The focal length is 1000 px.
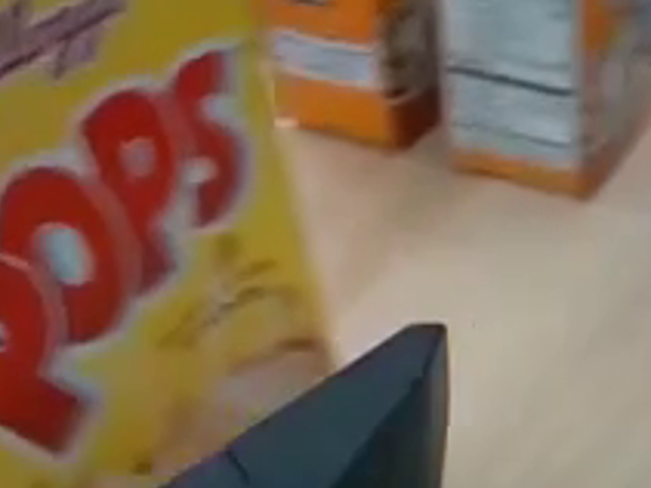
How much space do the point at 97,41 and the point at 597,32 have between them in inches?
5.23

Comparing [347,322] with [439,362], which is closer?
[439,362]

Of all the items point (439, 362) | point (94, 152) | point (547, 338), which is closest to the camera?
point (439, 362)

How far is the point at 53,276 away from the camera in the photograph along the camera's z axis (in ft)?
0.449

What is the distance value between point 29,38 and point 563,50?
0.139 m

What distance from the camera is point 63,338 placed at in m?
0.140

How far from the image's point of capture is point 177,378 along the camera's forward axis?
159 mm

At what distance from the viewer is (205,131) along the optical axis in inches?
6.04

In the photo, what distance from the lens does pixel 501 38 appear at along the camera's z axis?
239 mm

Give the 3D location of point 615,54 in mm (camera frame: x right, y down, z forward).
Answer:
(72, -47, 240)

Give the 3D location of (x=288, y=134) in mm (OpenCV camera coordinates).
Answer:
(-9, -32, 304)

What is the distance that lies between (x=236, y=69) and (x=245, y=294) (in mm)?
36

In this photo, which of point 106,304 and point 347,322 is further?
point 347,322

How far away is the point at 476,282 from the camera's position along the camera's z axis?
237 mm

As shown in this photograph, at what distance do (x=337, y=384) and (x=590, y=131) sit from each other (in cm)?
17.0

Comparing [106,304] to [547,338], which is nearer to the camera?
[106,304]

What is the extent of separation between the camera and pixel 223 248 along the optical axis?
162mm

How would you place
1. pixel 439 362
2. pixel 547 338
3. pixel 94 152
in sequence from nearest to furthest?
1. pixel 439 362
2. pixel 94 152
3. pixel 547 338

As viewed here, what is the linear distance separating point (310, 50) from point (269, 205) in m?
0.121

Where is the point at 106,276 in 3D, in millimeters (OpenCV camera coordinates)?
(-28, 4, 144)

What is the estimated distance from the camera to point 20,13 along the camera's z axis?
124 millimetres

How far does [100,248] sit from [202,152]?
2.1 cm

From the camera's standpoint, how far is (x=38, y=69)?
12.8 cm
